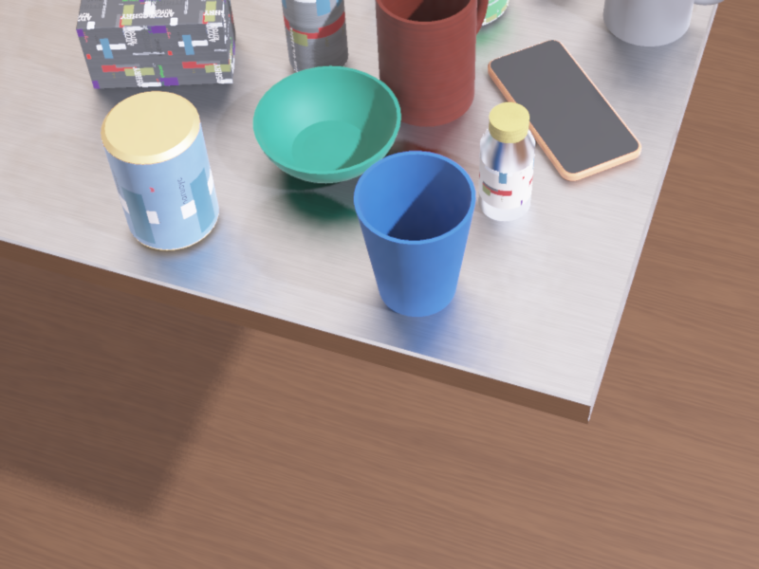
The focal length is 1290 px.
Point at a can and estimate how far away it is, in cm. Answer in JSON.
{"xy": [160, 169], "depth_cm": 95.1}
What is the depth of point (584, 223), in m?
1.030
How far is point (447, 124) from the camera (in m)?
1.100
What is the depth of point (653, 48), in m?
1.145
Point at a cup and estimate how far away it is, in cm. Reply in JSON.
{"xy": [416, 213], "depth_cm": 98.3}
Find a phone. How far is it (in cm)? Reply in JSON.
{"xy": [564, 110], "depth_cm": 109.3}
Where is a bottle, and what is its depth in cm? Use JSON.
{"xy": [506, 163], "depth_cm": 98.0}
